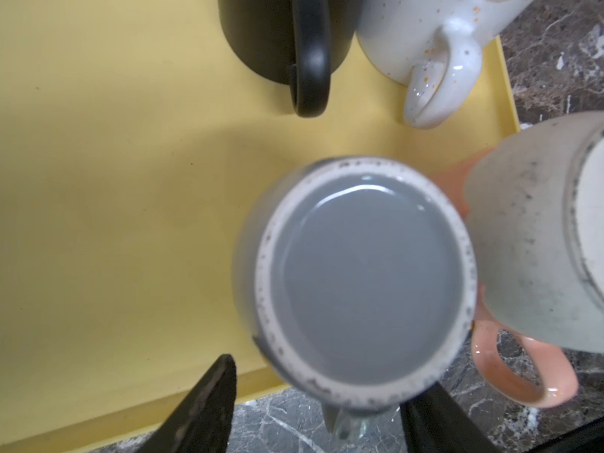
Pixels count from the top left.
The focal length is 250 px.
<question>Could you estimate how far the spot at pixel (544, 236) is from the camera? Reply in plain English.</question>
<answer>The spot at pixel (544, 236) has a depth from the camera of 7.7 cm.</answer>
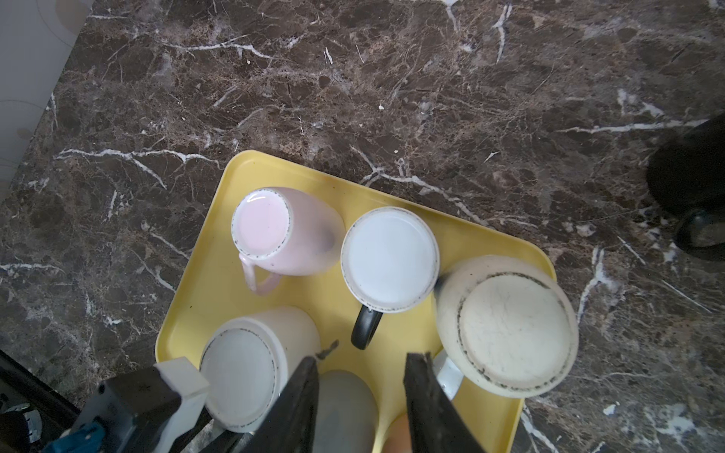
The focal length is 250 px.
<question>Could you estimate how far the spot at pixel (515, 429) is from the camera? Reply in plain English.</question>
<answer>The spot at pixel (515, 429) has a depth from the camera of 21.9 cm.</answer>
